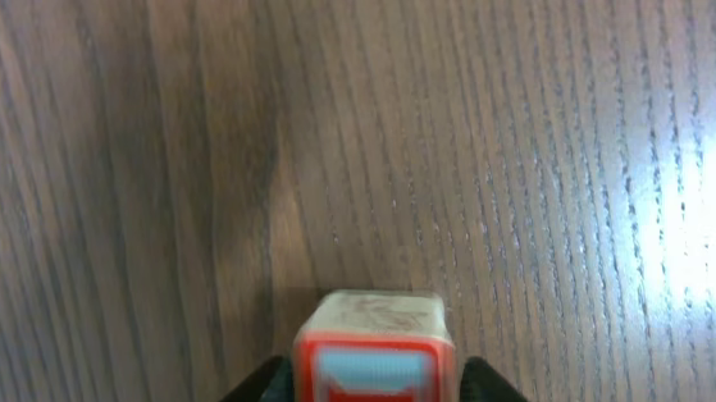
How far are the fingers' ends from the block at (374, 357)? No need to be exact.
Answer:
2 cm
